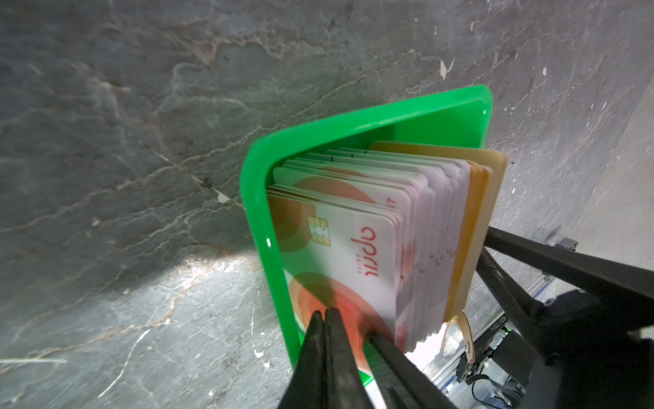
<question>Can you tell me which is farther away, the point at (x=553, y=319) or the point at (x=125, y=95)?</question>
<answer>I'd go with the point at (x=553, y=319).</answer>
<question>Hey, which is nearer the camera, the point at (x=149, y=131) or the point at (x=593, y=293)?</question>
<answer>the point at (x=149, y=131)</answer>
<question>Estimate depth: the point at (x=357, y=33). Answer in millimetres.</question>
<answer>Roughly 94 mm.</answer>
